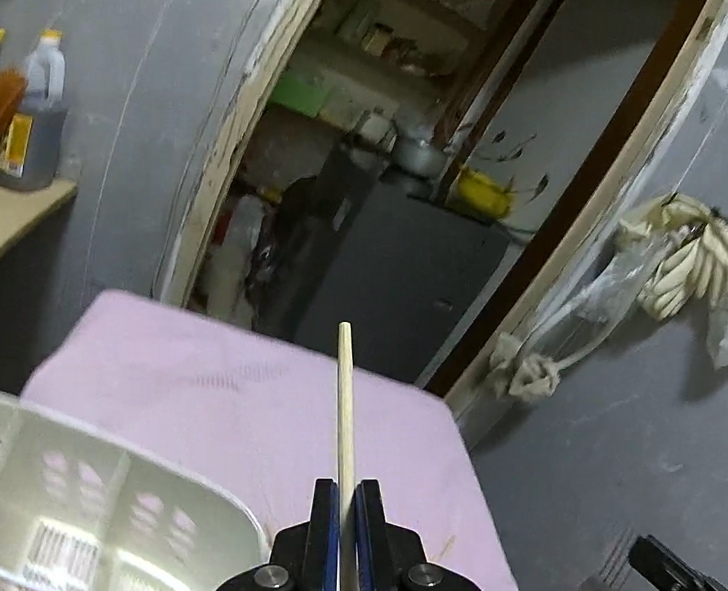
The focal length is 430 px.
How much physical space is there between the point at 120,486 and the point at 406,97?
2.025 m

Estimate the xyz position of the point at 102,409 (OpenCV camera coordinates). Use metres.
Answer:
(-0.205, 0.081, 0.283)

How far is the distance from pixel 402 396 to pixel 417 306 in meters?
0.790

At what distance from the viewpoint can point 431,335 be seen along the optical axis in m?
1.391

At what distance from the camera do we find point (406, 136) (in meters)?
1.380

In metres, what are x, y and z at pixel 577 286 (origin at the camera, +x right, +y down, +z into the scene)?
(0.468, -0.037, 0.868)

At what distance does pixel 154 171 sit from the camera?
623 mm

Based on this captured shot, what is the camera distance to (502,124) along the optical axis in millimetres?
1602

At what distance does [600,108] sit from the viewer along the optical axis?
1.103 m

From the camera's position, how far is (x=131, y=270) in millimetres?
697

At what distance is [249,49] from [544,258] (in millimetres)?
726

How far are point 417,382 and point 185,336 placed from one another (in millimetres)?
1157

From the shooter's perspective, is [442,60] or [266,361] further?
[442,60]

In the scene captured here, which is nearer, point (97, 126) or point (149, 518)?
point (149, 518)

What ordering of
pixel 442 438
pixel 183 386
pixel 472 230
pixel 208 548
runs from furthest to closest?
pixel 472 230, pixel 442 438, pixel 183 386, pixel 208 548

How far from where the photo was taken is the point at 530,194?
1.310 meters

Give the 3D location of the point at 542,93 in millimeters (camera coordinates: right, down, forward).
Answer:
(669, -800, 1412)

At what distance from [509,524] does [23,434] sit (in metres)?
0.998

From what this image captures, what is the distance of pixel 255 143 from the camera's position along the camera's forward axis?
1.769m

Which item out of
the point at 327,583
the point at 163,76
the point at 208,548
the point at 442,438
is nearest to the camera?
the point at 327,583

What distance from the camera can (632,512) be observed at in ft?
2.002

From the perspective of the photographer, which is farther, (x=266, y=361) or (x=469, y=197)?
(x=469, y=197)

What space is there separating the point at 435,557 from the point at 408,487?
0.261 ft
